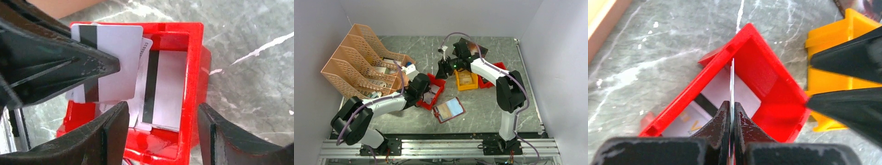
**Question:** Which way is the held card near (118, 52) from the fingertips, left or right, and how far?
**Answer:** 4.1 centimetres left to line up with the held card near (118, 52).

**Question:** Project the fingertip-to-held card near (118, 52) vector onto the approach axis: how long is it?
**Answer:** That'd be 5.4 centimetres.

